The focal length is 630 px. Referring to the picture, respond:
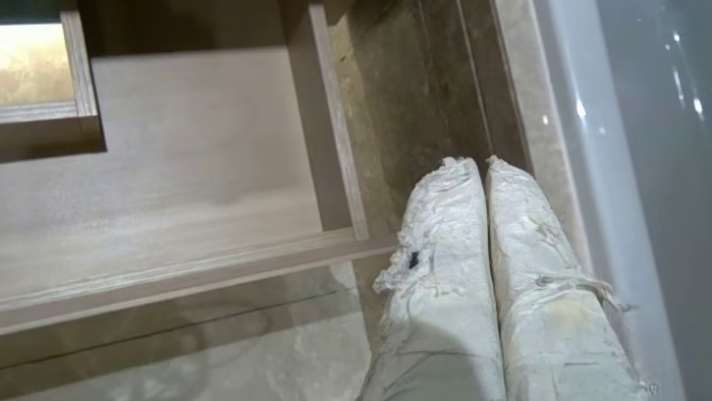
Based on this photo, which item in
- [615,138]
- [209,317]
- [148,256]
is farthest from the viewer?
[209,317]

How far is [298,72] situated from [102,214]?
0.994 feet

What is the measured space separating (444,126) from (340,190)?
0.494ft

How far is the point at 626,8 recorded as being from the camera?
1.169 metres

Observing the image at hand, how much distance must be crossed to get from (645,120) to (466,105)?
1.956ft

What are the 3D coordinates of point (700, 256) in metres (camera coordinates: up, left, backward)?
(-0.106, -0.661, -1.152)

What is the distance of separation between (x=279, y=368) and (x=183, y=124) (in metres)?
0.448

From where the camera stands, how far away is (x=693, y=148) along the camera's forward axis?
3.856 ft

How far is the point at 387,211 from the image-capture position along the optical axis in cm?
96.4

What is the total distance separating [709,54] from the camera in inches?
45.40

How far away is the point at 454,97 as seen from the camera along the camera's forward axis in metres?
0.749

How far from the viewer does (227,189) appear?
843 millimetres

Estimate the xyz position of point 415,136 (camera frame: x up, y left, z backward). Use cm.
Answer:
(8.6, -8.2, -85.5)

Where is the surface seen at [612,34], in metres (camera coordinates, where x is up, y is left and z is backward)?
(0.306, -0.472, -1.136)

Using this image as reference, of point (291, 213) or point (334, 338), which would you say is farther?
point (334, 338)

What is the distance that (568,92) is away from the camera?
63.2 cm

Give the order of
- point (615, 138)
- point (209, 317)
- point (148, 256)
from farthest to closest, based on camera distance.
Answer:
1. point (209, 317)
2. point (148, 256)
3. point (615, 138)

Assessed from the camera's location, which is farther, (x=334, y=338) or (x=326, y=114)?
(x=334, y=338)

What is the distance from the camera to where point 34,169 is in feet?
2.539

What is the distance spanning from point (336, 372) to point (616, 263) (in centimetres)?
62.2

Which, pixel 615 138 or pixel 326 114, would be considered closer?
pixel 615 138

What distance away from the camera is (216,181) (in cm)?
84.0

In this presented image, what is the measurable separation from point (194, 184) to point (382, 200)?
28.3 cm
